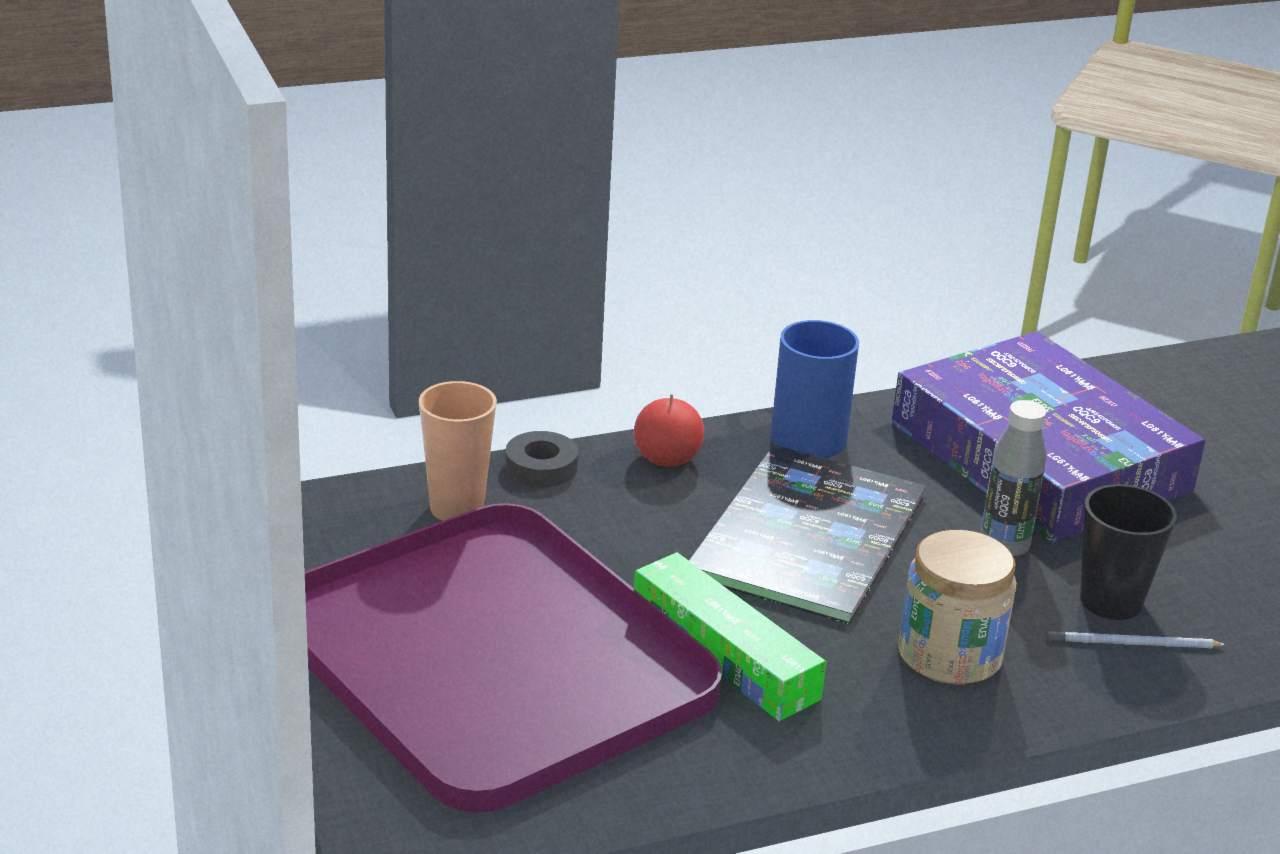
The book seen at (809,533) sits 6.0 feet from the camera.
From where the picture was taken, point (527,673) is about 5.4 feet away.
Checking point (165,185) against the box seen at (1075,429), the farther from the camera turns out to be the box seen at (1075,429).
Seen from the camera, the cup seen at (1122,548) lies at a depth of 5.6 feet.
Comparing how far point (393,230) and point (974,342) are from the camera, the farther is point (974,342).
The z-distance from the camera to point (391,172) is 10.7 feet.
